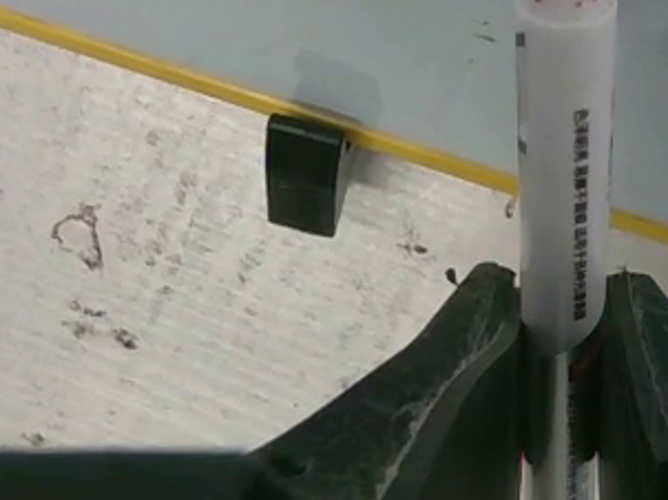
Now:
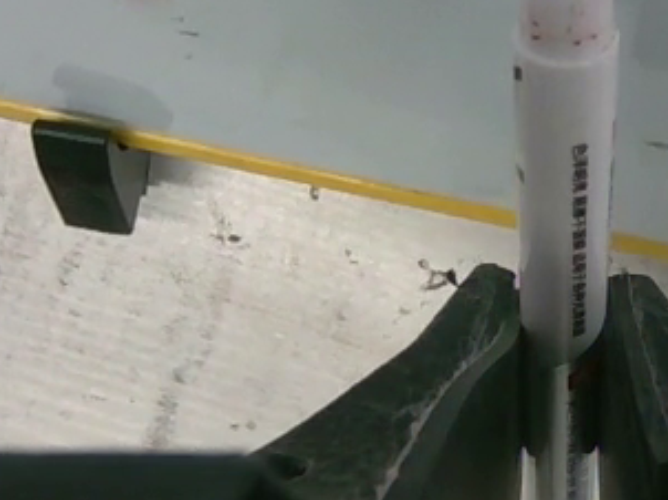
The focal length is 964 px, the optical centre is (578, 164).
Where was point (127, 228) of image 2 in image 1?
[330, 230]
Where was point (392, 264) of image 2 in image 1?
hidden
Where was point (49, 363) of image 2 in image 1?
[217, 360]
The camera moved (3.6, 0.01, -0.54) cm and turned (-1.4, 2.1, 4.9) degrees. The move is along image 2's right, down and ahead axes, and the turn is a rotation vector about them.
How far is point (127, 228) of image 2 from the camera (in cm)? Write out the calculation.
Same point in image 1: (330, 230)
Lens distortion: small
Corrected for the turn = (330, 230) rotated by (1.4, -2.1, -4.9) degrees = (298, 230)
Shift in x = 298 - 127 = 171 px
Pixels from centre = 298 - 578 = -280 px
Depth = (focal length × move right - pixels from centre × move ahead) / shift = (964 × 3.6 - (-280) × (-0.54)) / 171 = (3470.4 - 151.2) / 171 = 3319.2 / 171 = 19.4 cm
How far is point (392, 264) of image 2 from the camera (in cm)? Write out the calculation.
Same point in image 1: hidden, so can't triangulate
Depth by eye ≈ 21.5 cm
